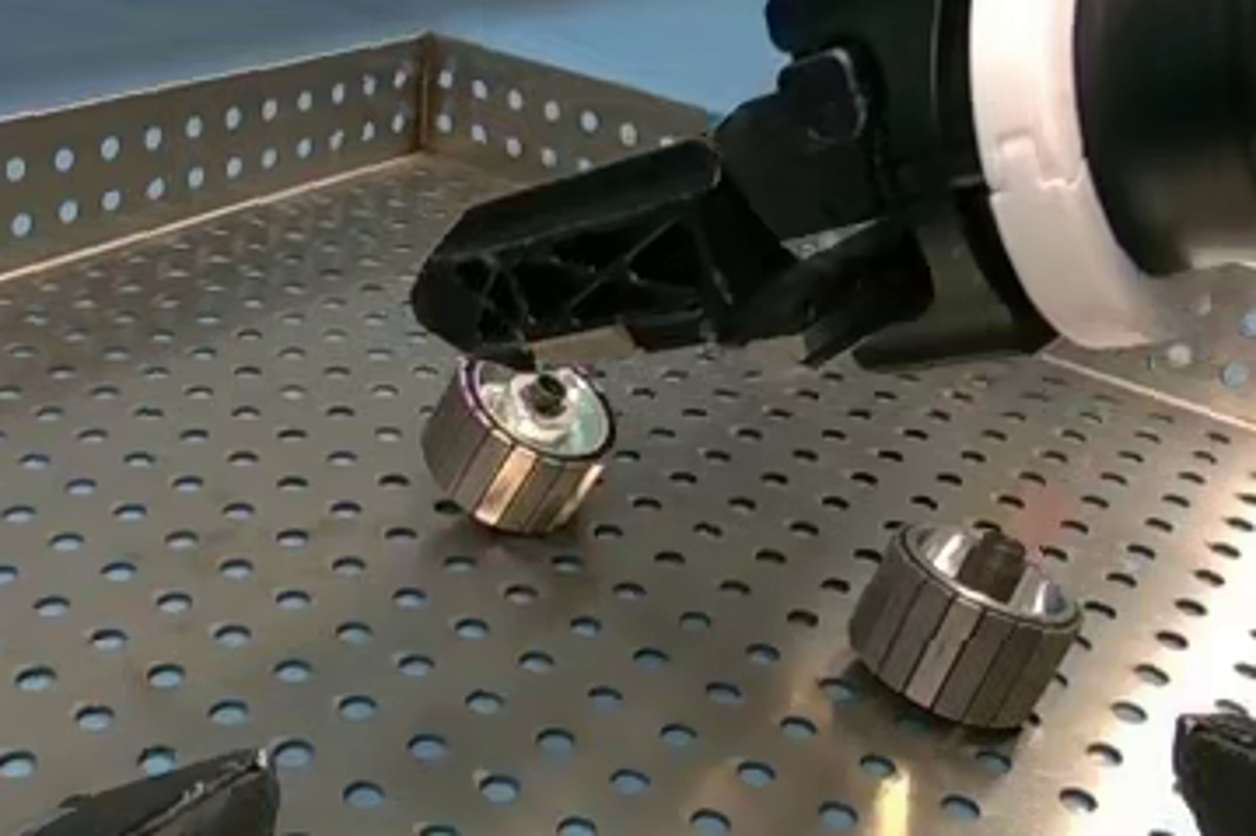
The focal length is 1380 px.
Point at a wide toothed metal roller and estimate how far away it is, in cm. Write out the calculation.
Pixel: (512, 442)
Edge pixels: (438, 402), (597, 482)
Span in pixels = sqrt((597 - 438)**2 + (482 - 402)**2) = 178 px
Real span ~ 3.8 cm
Depth = focal length * real span / span in pixels = 1380 * 3.8 / 178 = 29.5 cm
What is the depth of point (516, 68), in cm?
48.6
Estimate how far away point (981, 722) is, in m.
0.26
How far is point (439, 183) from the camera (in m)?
0.48
